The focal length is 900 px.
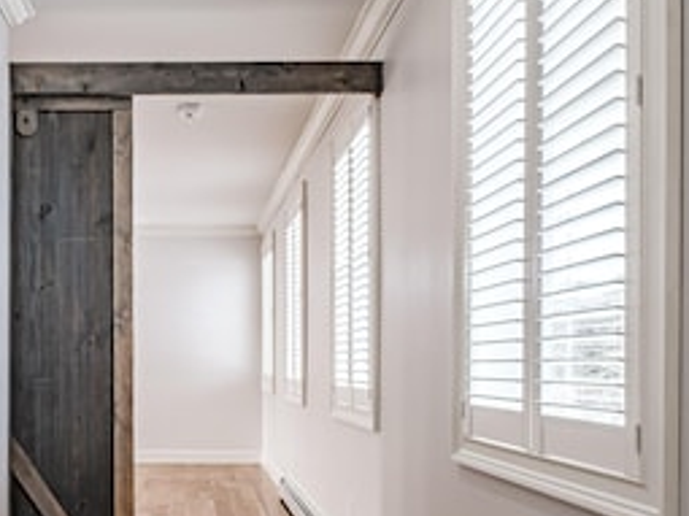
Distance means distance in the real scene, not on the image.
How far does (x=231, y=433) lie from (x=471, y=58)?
773 cm

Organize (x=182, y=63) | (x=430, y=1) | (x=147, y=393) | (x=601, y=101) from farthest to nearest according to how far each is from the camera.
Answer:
(x=147, y=393)
(x=182, y=63)
(x=430, y=1)
(x=601, y=101)

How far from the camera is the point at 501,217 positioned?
2.58 m

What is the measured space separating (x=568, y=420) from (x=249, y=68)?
2.64m

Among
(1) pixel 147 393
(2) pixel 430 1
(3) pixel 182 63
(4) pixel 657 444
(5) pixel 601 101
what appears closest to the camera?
(4) pixel 657 444

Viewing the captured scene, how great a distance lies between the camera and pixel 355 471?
15.0 feet

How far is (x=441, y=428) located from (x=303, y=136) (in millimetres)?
3574

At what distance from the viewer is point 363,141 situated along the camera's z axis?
182 inches

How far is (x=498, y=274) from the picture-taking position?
2570 millimetres

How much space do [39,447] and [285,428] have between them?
422cm

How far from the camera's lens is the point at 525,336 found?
2350 mm

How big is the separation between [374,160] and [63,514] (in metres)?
2.12

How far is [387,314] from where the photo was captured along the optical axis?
3938mm

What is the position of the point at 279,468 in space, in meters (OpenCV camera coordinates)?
(-0.61, 1.98, 8.38)

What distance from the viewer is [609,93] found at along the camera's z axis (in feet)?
6.53

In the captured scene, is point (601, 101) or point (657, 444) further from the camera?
point (601, 101)

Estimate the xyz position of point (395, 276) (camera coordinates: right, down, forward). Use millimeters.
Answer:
(193, 87, 3820)

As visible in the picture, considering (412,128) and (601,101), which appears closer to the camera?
(601,101)

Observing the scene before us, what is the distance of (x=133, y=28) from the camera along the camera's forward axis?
14.1 feet

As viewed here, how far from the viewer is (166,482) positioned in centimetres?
837

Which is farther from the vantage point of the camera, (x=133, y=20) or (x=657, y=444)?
(x=133, y=20)

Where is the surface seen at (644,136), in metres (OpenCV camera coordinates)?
(0.52, -0.21, 1.81)

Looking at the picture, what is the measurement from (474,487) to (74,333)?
2.07 m
